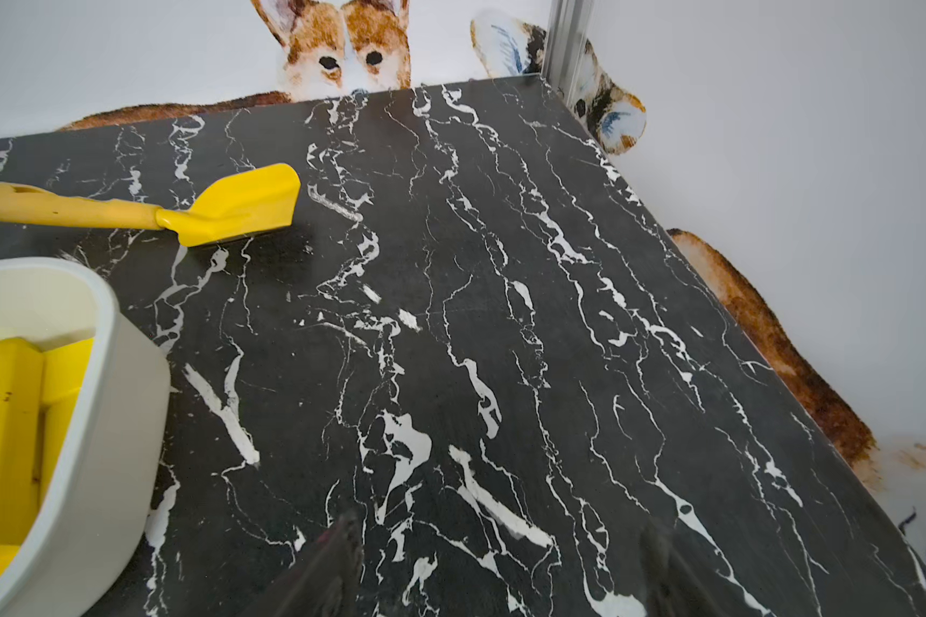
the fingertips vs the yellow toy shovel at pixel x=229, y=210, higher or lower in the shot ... lower
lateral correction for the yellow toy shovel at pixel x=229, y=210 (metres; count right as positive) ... -0.204
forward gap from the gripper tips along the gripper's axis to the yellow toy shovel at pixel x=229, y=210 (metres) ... 0.212
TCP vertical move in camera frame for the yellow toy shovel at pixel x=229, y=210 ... up
